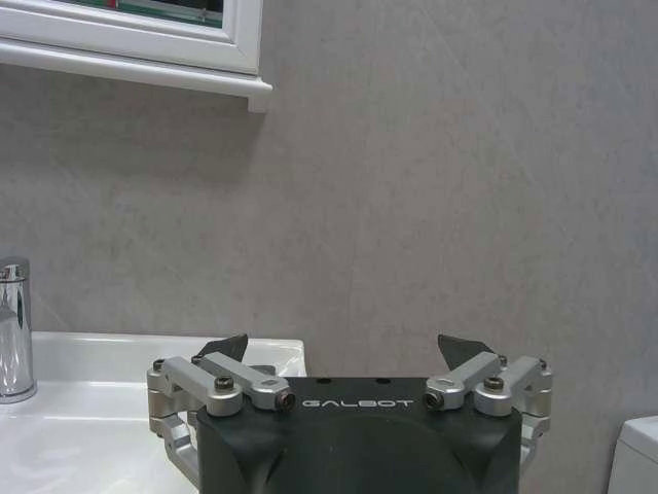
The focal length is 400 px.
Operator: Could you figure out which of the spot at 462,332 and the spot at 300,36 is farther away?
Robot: The spot at 462,332
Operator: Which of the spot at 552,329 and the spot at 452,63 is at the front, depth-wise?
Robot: The spot at 452,63
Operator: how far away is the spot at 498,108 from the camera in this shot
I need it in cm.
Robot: 68.8 centimetres
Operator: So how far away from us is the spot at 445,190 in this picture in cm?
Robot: 69.1 centimetres
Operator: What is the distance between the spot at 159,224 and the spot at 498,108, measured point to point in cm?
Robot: 59.9 centimetres
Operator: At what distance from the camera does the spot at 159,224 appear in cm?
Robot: 60.9 centimetres
